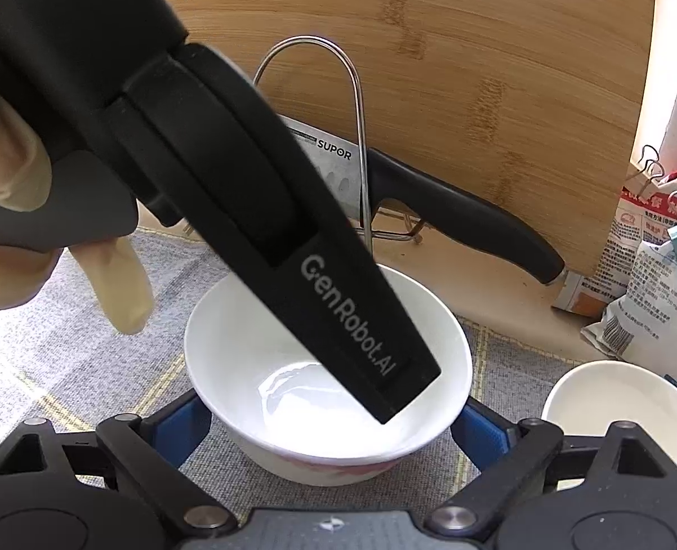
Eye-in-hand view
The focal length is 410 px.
Prompt: Ranking the spot at pixel 227,456 and the spot at pixel 246,262 by distance from the camera, which comes out farther?
Response: spot at pixel 227,456

Prompt: Ranking the spot at pixel 156,432 and the spot at pixel 571,134 by distance from the camera, which comes out farther?
Response: spot at pixel 571,134

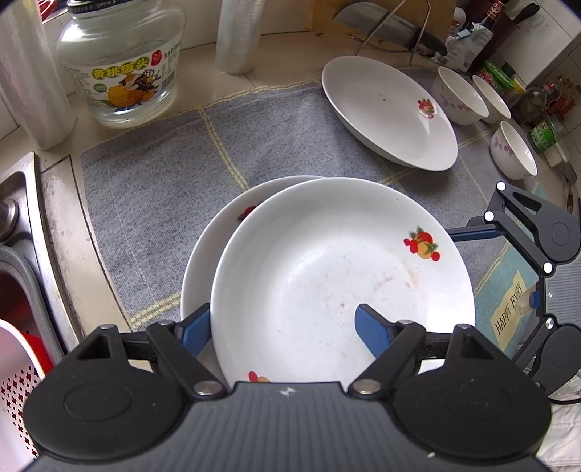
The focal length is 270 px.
Prompt: Ranking the spot at pixel 186,222 and the spot at pixel 264,407 by distance from the camera, which comes out farther?
Response: spot at pixel 186,222

Prompt: Ranking the spot at pixel 183,81 and the spot at pixel 363,335 by distance from the camera, which comes out farther?
Response: spot at pixel 183,81

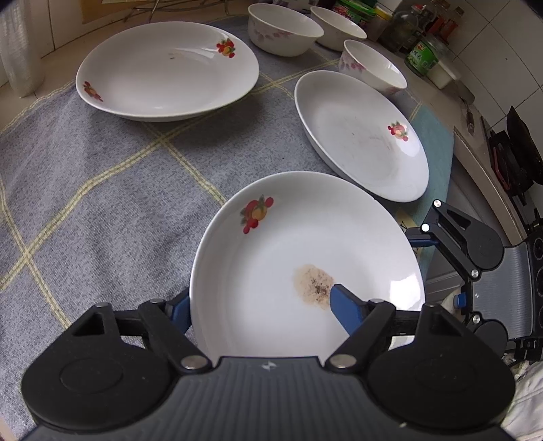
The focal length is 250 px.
Prompt: Ranking the spot at pixel 218,259 and the spot at pixel 431,211 by distance from the camera, which comes out farther?
Response: spot at pixel 431,211

Prompt: Ranking the spot at pixel 136,271 and the spot at pixel 380,160 by distance from the camera, which comes out farther?
Response: spot at pixel 380,160

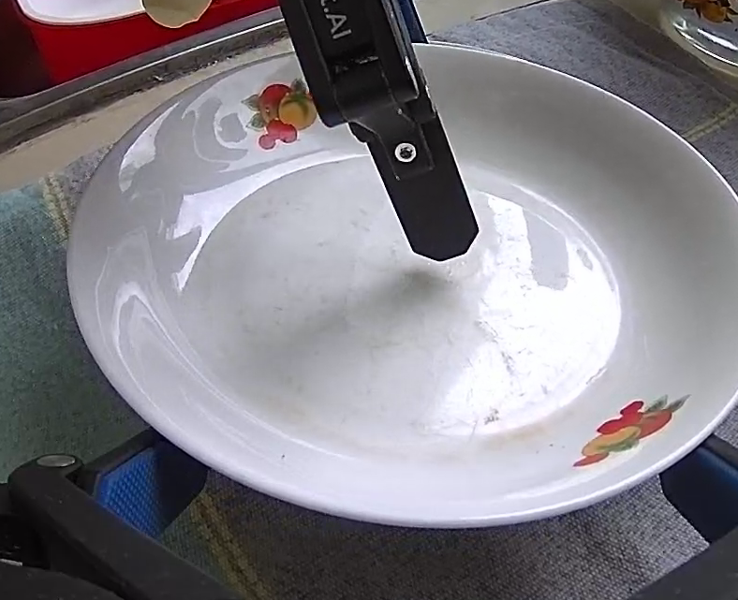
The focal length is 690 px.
Prompt: Ranking the spot at pixel 191,259 and the spot at pixel 472,30 by distance from the camera, which comes out farther?
Response: spot at pixel 472,30

Prompt: Ranking the spot at pixel 319,189 and the spot at pixel 695,492 by distance from the camera, which comes out farther?
Response: spot at pixel 319,189

